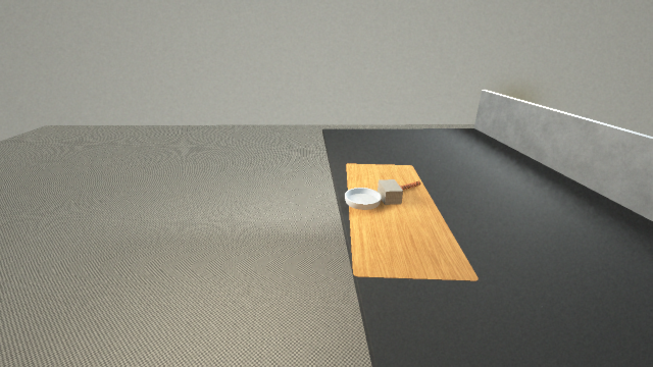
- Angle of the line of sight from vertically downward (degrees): 65
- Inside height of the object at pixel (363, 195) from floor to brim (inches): 0.7
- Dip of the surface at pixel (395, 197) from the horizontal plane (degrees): 90
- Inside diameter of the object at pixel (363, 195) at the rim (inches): 4.2
